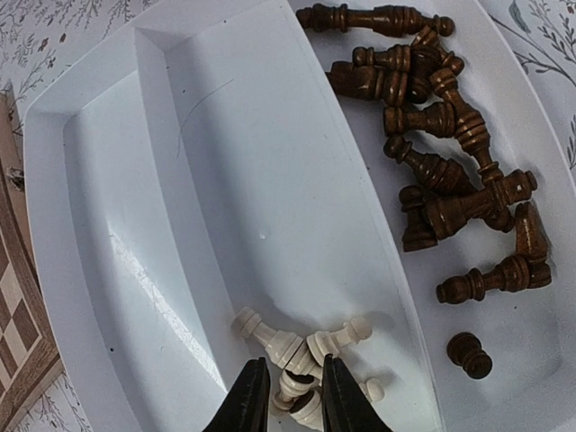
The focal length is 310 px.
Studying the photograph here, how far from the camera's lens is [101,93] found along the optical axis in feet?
0.57

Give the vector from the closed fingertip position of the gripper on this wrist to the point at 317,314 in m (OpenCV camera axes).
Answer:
(0.011, -0.007, 0.041)

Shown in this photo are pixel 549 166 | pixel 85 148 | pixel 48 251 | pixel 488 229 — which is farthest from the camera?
pixel 85 148

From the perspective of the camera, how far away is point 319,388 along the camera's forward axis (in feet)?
0.41

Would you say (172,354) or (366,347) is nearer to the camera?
(366,347)

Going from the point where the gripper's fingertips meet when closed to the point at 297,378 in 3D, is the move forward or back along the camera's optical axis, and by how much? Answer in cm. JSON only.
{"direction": "forward", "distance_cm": 2.9}

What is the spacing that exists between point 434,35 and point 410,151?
2.42 inches

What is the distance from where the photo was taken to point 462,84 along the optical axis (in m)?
0.13

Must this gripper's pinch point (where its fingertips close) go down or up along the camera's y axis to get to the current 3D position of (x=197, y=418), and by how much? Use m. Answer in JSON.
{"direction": "down", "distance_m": 0.065}

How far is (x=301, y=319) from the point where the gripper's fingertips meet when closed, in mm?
43

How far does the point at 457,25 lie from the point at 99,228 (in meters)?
0.23

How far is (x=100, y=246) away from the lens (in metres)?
0.16

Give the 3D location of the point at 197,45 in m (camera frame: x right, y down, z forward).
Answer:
(-0.055, -0.101, 0.159)

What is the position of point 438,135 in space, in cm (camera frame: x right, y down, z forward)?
(6.4, -3.4, 11.9)

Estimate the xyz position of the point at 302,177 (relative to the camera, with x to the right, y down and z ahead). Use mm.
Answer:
(6, -17, 140)

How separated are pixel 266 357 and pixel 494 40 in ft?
0.59

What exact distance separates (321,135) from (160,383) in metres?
0.16

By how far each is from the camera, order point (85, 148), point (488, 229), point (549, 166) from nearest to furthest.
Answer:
point (549, 166), point (488, 229), point (85, 148)

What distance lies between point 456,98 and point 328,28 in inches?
2.78

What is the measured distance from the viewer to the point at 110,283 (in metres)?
0.16

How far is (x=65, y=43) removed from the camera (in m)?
0.20

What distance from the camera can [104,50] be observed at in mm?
143

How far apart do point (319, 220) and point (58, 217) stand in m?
0.17

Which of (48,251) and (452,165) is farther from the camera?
(48,251)

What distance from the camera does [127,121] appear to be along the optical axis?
0.17m

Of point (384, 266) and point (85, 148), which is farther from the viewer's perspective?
point (85, 148)

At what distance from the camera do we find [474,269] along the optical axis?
11.3 centimetres
